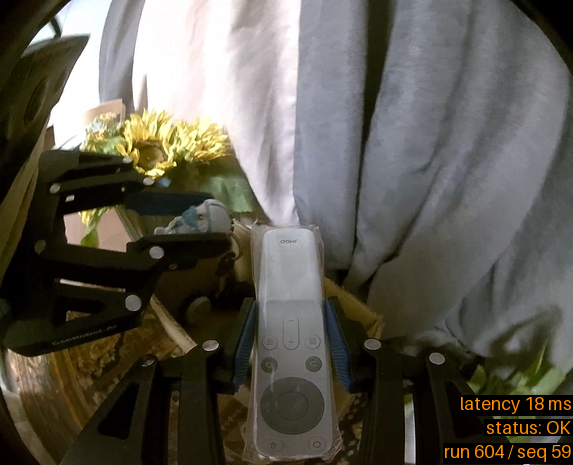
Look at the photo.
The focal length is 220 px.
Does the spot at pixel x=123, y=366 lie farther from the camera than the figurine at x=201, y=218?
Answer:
yes
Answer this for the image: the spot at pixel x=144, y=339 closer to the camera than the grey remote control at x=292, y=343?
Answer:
no
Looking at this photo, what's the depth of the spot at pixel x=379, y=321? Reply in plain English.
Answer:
Close to 0.218 metres.
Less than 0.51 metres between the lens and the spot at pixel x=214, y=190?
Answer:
yes
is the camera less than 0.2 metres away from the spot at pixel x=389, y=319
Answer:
no
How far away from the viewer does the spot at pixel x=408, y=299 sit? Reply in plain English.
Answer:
Estimated at 0.229 metres.
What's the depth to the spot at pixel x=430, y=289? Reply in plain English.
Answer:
That's 0.198 metres.
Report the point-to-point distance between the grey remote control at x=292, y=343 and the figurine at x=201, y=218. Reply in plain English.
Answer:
Around 0.084 metres, point to point.
